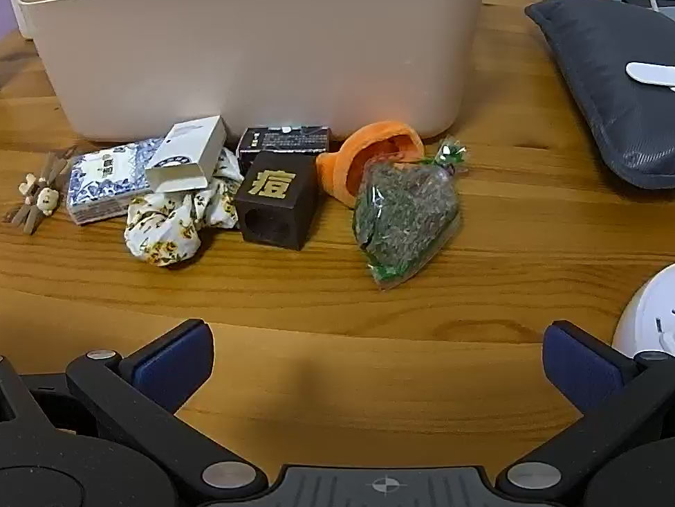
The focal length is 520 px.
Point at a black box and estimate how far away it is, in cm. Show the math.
Pixel: (278, 195)
Endpoints: (268, 244), (284, 153)
Apparent size = sqrt((284 - 268)^2 + (244 - 153)^2) = 92 px
Actual size: about 4.8 cm
Distance from the camera = focal length * actual size / apparent size = 520 * 4.8 / 92 = 27.1 cm
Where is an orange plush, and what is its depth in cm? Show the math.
Pixel: (393, 142)
Endpoints: (323, 190), (410, 127)
Apparent size = sqrt((410 - 323)^2 + (190 - 127)^2) = 107 px
Actual size: about 5.9 cm
Distance from the camera = focal length * actual size / apparent size = 520 * 5.9 / 107 = 28.7 cm
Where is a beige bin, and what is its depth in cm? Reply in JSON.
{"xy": [336, 14], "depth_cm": 24.6}
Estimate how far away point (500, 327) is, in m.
0.235
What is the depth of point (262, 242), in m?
0.264
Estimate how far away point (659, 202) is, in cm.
29.7
